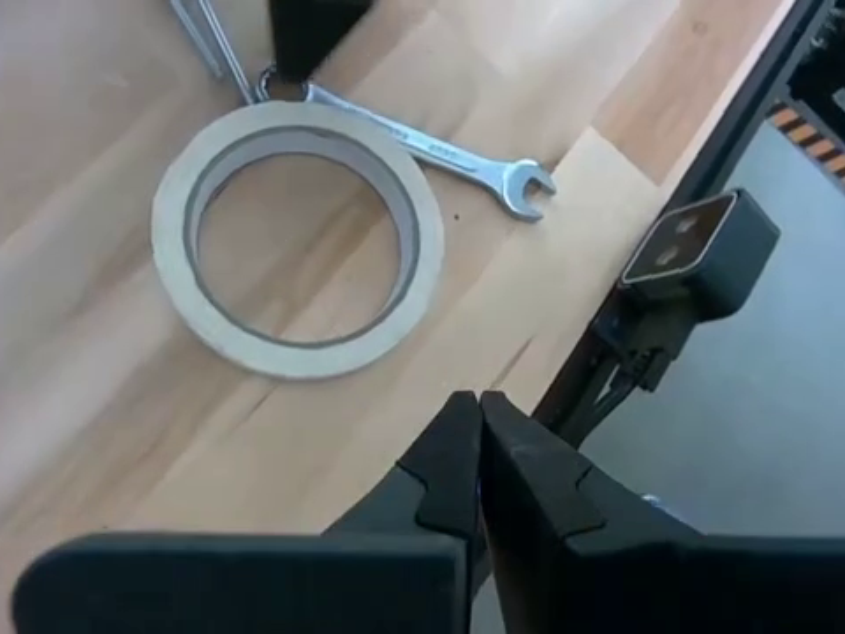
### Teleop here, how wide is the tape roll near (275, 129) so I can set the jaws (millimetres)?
100 millimeters

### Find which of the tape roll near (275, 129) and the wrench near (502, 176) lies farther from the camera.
The wrench

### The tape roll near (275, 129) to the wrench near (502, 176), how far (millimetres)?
95 millimeters

